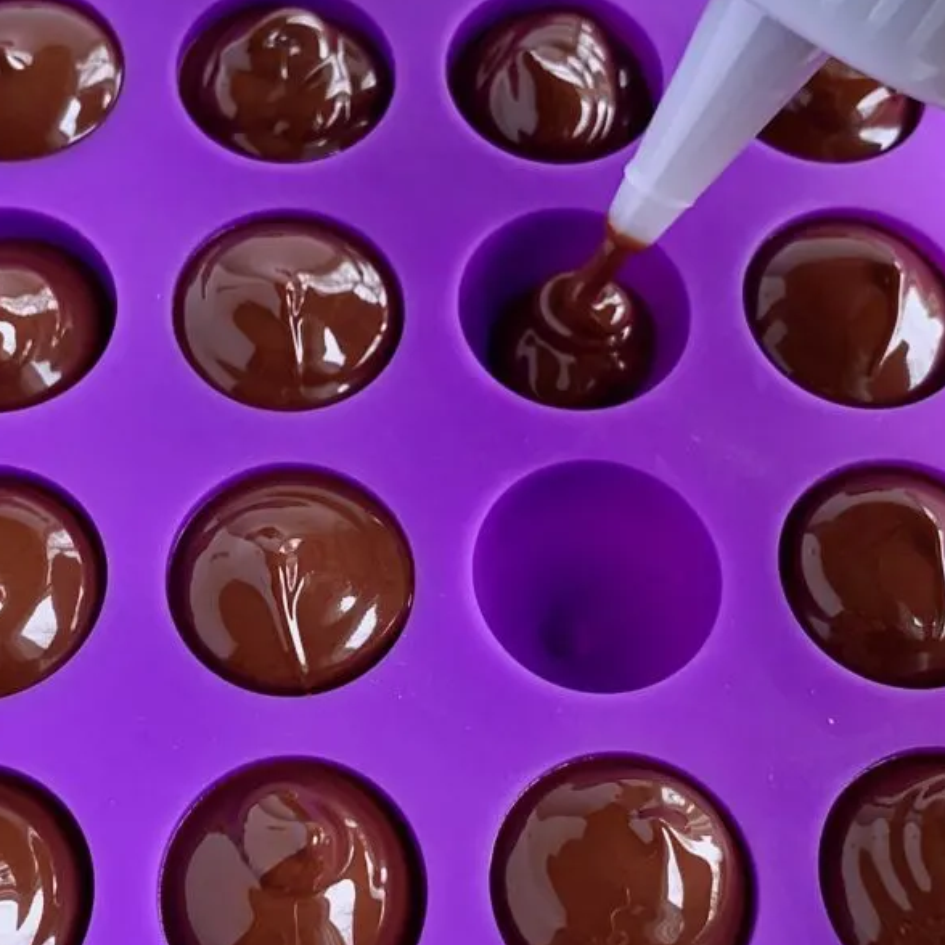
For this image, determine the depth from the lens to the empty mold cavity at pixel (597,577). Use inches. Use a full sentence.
Seen from the camera, the empty mold cavity at pixel (597,577) lies at a depth of 11 in.
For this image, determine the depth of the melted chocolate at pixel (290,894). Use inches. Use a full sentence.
Seen from the camera, the melted chocolate at pixel (290,894) lies at a depth of 9 in.
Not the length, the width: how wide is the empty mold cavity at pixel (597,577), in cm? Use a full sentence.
The empty mold cavity at pixel (597,577) has a width of 3 cm.
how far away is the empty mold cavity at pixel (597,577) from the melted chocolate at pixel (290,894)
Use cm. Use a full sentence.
The direct distance between the melted chocolate at pixel (290,894) and the empty mold cavity at pixel (597,577) works out to 6 cm.
